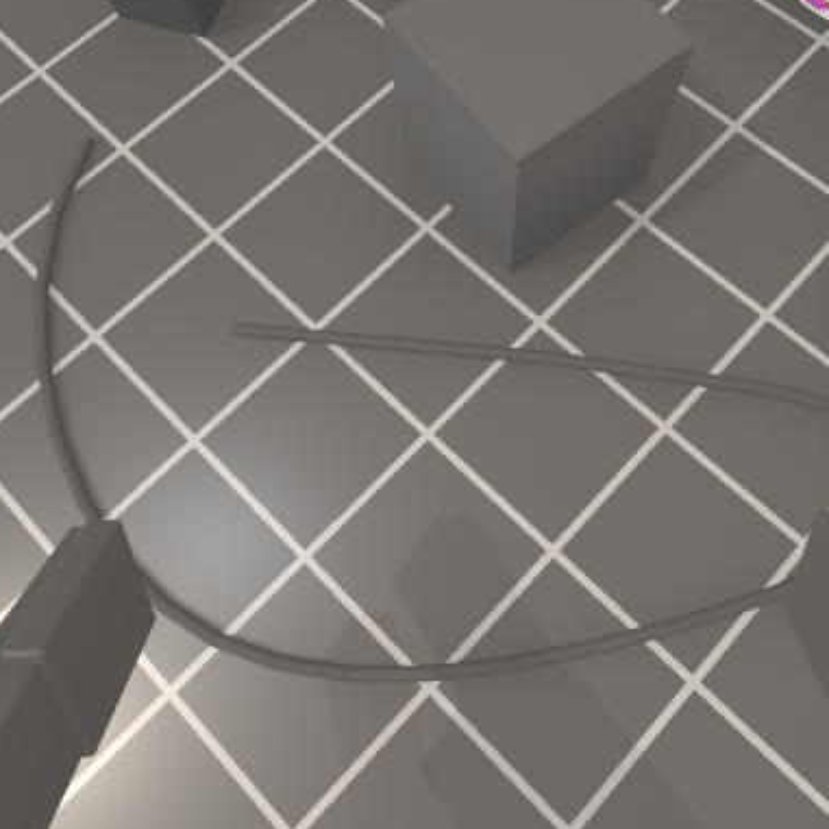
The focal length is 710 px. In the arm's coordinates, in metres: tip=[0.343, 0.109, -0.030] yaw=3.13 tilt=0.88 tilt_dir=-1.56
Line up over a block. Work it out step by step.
Block: pixel (534, 88)
Where the gripper would land if lowered straight down: (474, 589)
Offset right in the image ≈ 0.014 m
Offset up in the image ≈ 0.099 m
Image right, in the arm's axes = (cos(yaw), sin(yaw)) = (cos(3.13), sin(3.13)) = (-1.000, 0.012)
Image up, in the arm's axes = (-sin(yaw), cos(yaw)) = (-0.012, -1.000)
Move = offset right × image right + offset up × image up = 0.014 × (-1.000, 0.012) + 0.099 × (-0.012, -1.000) = (-0.015, -0.099) m
Target = tip + move = (0.343, 0.109) + (-0.015, -0.099) = (0.328, 0.010) m
Distance to move = √((-0.015)² + (-0.099)²) = 0.100 m
Lined up already (within 0.02 m)? 0.100 ≥ 0.02, so no
